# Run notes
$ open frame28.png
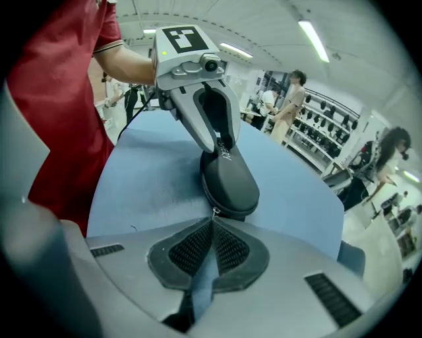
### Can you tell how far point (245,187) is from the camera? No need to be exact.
I'd estimate 11cm.

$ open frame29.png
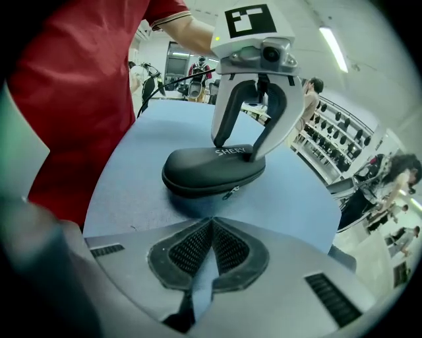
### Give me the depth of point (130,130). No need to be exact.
22cm from the camera.

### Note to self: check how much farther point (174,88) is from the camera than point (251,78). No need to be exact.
Around 361cm, I think.

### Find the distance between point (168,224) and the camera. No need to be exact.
It's 11cm away.

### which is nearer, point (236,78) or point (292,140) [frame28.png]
Point (292,140), by the look of it.

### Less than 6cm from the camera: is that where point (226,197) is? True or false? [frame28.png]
false

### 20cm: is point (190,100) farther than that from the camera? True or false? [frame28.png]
false

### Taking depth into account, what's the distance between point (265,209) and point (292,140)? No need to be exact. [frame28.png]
Roughly 418cm in a straight line.

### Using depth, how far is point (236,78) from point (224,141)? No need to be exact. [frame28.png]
537cm or so.

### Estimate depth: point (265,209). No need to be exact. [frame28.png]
Point (265,209) sits about 16cm away.

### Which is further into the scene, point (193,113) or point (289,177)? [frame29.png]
That's point (193,113).

